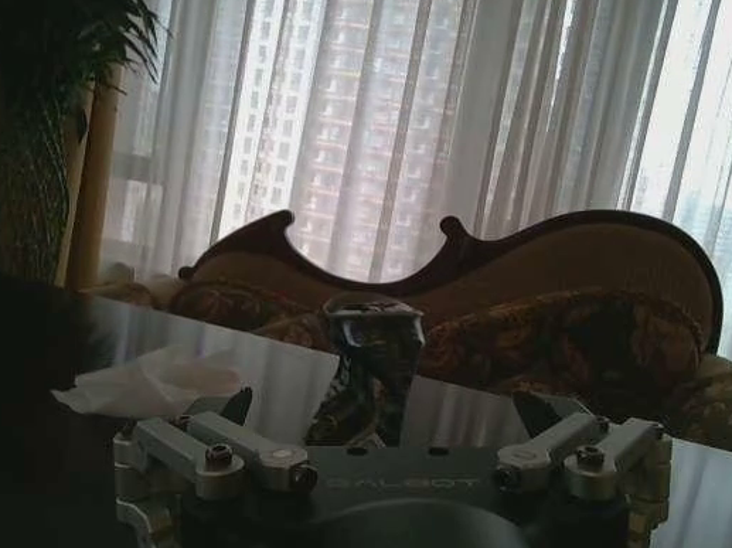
The distance between the lens and the crumpled white tissue at <145, 378> is 33 cm.
Pixel <167, 404> sits 32 cm from the camera.
The depth gap between pixel <698, 91> and the farther pixel <132, 169> is 52 cm.
The distance from the camera to pixel <392, 20> comes out to 223 cm.
In camera coordinates, pixel <642, 113> has a depth of 209 cm.
The distance separating the crumpled white tissue at <145, 378> and pixel <132, 169> is roughly 249 cm.
Pixel <305, 0> sits 230 cm from the camera.
